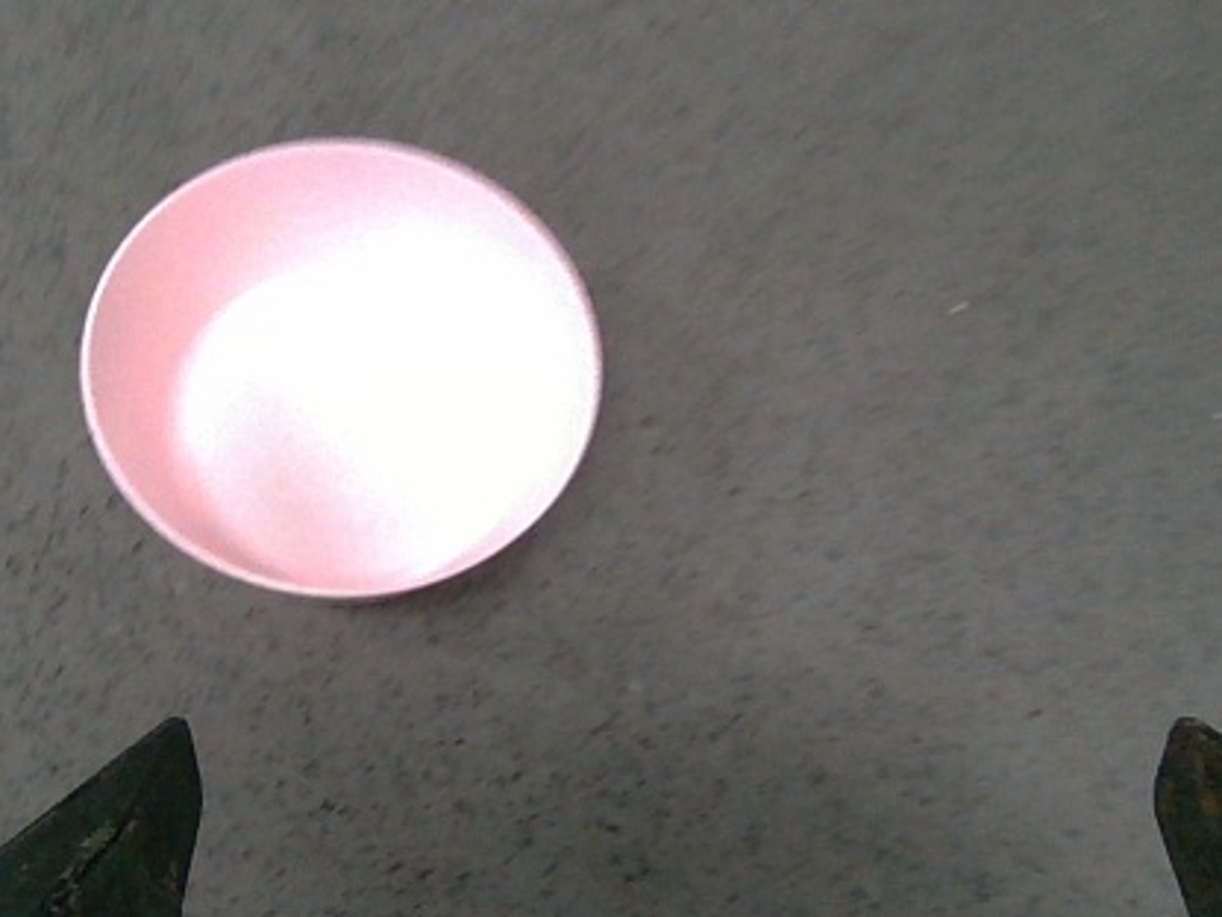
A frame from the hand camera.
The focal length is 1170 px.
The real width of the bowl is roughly 12.1 cm.
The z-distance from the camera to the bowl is 32.5 cm.
